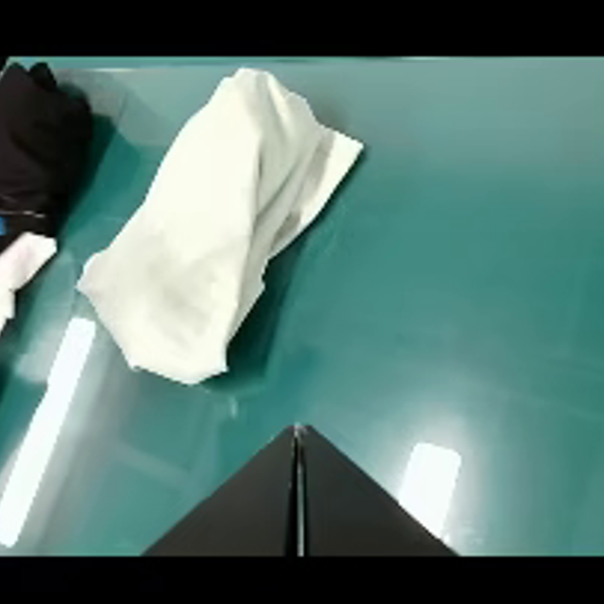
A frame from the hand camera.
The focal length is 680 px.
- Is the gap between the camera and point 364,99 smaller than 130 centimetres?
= Yes
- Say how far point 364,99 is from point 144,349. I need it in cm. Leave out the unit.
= 27.8
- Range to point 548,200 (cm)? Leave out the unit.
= 48.1
